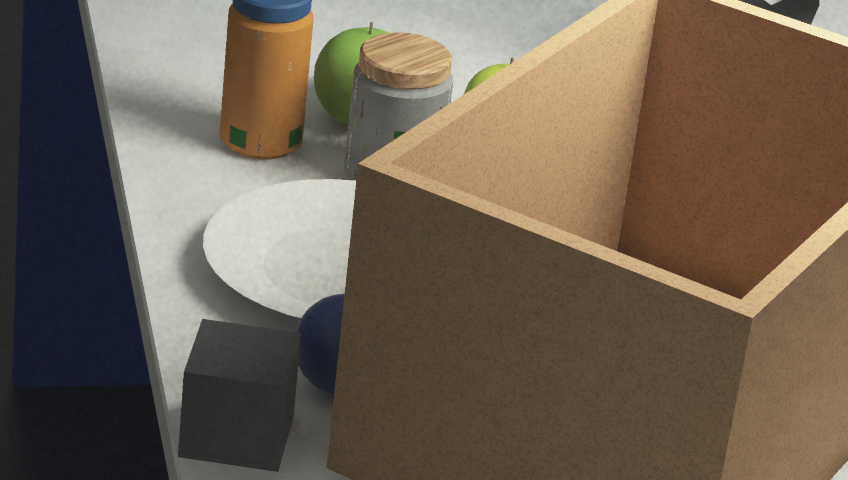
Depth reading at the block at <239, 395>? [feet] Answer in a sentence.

Seen from the camera, the block at <239, 395> lies at a depth of 5.3 ft.

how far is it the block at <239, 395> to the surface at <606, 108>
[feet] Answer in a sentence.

Measured in 3D, the distance from the block at <239, 395> to the surface at <606, 108> is 1.2 ft.

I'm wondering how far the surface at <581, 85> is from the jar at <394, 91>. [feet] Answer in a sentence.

Going straight from the jar at <394, 91> to the surface at <581, 85> covers 0.7 ft.

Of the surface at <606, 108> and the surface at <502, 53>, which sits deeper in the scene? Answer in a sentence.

Depth comparison of the surface at <606, 108> and the surface at <502, 53>: the farther is the surface at <502, 53>.

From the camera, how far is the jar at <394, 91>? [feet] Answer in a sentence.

The camera sees the jar at <394, 91> at a depth of 6.3 ft.

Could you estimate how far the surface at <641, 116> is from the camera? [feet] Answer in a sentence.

In camera coordinates, the surface at <641, 116> has a depth of 6.1 ft.

